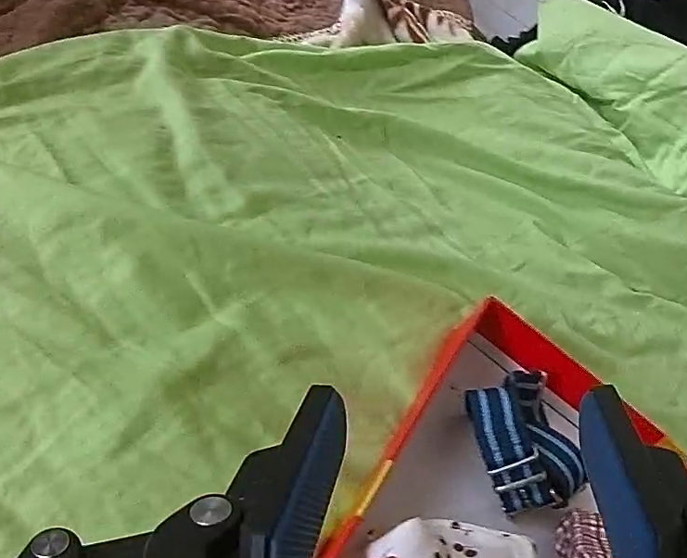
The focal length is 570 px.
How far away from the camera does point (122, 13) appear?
1.250ft

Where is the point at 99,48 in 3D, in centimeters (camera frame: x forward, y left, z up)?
(28.5, 14.5, 12.5)

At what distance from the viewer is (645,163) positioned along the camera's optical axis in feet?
1.729

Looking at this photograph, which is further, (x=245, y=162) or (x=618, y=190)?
(x=618, y=190)

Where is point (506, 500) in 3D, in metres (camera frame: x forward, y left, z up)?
(0.211, -0.062, -0.090)

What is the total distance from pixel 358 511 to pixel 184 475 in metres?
0.058

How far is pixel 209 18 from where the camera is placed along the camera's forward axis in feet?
1.384

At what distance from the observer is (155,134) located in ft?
0.881

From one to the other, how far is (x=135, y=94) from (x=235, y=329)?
0.484 feet

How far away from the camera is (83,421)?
17.4 cm

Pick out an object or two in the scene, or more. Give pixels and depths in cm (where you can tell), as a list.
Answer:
- blue striped band (530, 449)
- green bedsheet (99, 235): 22.1 cm
- shallow red-rimmed tray (535, 344): 26.7 cm
- brown blanket (99, 13): 36.1 cm

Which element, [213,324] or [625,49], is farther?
[625,49]

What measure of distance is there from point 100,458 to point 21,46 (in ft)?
0.907

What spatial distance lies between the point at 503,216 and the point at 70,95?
11.53 inches

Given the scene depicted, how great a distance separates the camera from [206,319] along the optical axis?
222 millimetres

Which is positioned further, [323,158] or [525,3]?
[525,3]

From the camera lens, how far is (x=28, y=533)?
144 mm

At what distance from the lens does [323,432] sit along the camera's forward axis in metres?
0.109
